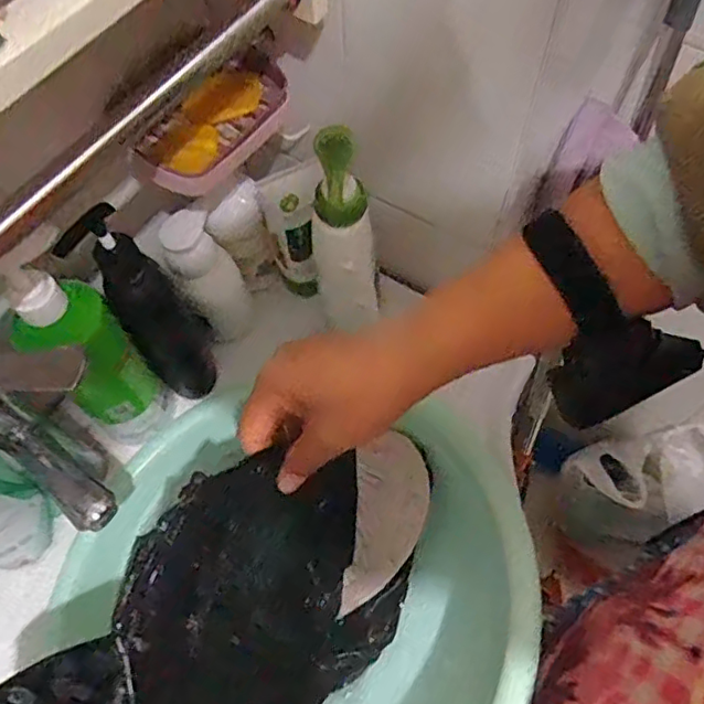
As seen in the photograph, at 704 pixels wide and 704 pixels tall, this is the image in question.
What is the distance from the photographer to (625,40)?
1.983 feet

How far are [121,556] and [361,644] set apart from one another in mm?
203

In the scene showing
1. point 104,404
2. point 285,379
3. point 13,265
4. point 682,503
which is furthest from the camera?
point 682,503

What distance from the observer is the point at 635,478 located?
1.133m

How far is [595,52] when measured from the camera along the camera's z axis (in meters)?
0.618

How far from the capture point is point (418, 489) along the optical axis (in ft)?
1.640

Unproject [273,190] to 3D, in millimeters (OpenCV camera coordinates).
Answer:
(-63, -129, 511)

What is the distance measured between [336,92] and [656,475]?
933mm

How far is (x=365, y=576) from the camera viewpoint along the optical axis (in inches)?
19.49

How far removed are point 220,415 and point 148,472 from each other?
76 mm

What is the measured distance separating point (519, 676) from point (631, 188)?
10.59 inches

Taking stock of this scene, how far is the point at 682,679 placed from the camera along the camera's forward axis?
34.1 centimetres

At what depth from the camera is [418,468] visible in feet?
1.638

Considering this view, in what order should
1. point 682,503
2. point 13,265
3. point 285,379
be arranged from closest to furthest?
point 285,379
point 13,265
point 682,503

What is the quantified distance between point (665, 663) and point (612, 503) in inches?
32.54

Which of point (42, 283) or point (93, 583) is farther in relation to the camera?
point (93, 583)

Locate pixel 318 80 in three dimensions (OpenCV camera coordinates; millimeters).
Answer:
(-26, -206, 485)

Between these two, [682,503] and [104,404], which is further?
[682,503]

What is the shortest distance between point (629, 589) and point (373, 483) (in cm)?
20.1

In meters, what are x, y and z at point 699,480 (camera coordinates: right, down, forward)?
(0.589, 0.218, 1.085)

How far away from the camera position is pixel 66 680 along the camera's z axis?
34.8cm

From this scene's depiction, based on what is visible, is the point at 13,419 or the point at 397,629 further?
the point at 397,629

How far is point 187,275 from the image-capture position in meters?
0.524
